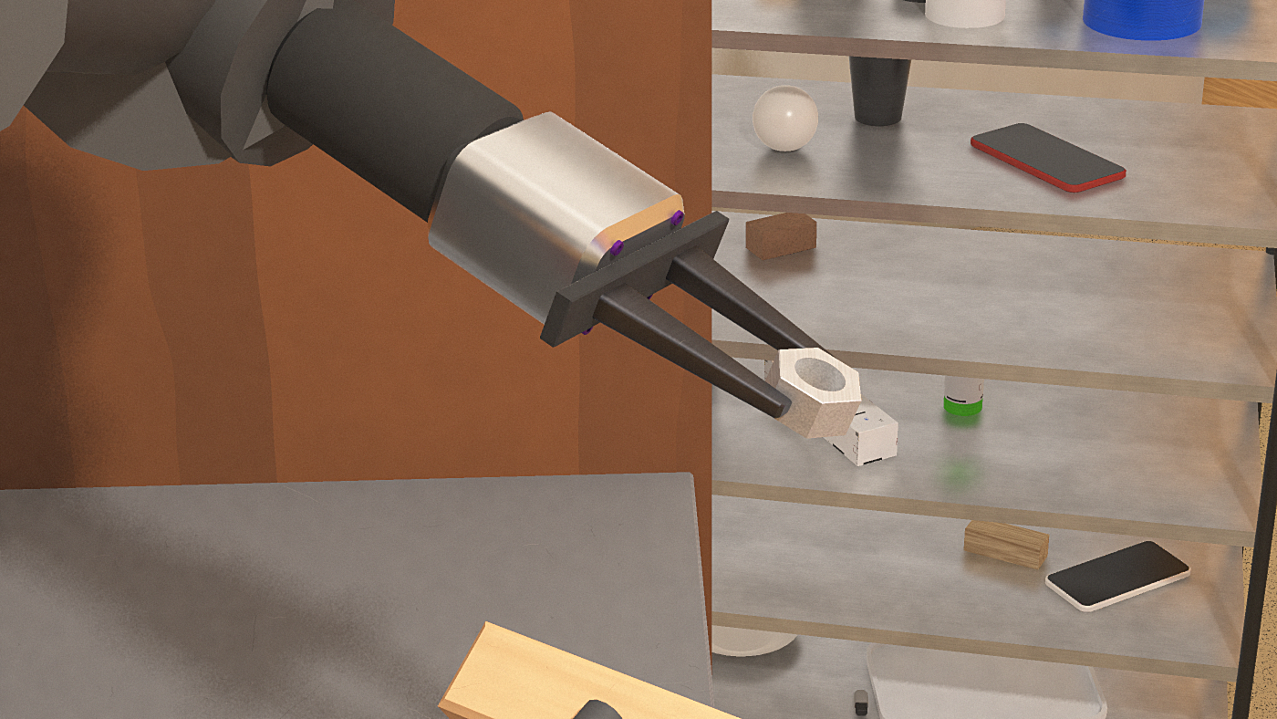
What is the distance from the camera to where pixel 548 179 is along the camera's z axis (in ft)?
2.277

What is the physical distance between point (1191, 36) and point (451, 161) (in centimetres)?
155.5

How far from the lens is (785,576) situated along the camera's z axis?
2.521 meters

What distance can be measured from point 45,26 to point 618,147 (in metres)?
0.625

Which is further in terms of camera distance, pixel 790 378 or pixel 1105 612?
pixel 1105 612

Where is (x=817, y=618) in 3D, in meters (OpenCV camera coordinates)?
(0.193, 0.278, 2.447)

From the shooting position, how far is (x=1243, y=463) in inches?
94.49

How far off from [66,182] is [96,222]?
2.5 centimetres

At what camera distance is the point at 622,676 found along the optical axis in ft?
1.831

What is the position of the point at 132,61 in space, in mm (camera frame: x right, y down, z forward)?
(-157, -92, 706)

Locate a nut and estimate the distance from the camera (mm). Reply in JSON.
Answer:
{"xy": [815, 391], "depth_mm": 670}

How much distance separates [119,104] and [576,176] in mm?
154

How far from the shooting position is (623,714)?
55.1 centimetres

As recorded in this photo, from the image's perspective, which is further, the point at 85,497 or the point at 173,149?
the point at 85,497

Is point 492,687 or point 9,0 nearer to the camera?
point 9,0

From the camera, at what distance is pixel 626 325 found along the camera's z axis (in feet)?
2.229

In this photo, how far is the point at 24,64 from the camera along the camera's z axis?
0.532 m

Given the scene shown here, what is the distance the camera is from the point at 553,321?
67.0 centimetres
